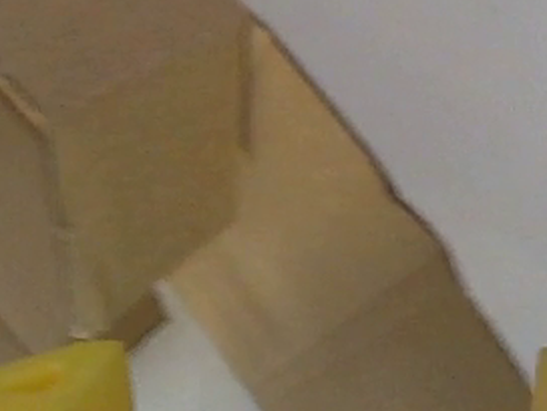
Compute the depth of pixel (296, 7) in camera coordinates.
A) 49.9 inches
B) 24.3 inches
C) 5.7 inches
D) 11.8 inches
D
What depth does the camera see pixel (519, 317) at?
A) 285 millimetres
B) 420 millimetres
A
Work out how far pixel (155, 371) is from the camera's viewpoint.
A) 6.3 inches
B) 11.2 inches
B
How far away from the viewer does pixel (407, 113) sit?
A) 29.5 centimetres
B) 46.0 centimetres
A
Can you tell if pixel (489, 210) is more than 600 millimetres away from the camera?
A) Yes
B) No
B
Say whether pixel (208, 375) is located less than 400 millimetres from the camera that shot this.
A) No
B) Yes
B
